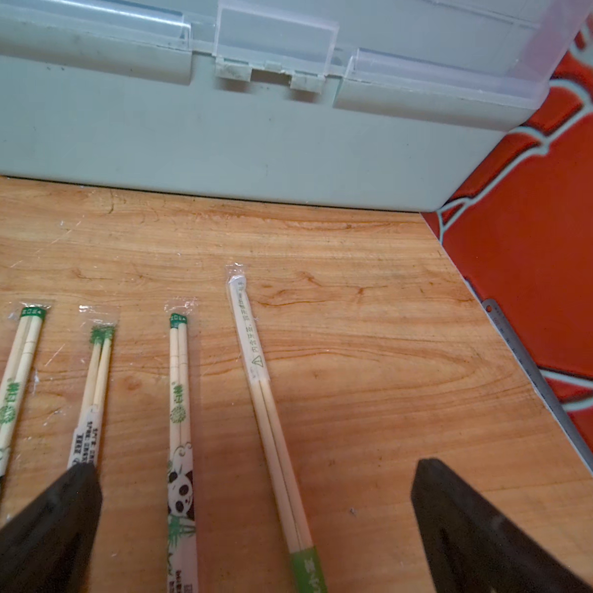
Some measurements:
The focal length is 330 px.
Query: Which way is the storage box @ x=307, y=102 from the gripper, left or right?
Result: Right
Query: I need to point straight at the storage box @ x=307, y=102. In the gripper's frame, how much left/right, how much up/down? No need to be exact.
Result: Right: 3 cm and up: 9 cm
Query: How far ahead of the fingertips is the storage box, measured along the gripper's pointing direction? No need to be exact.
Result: 18 cm
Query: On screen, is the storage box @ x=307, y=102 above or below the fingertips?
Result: Above
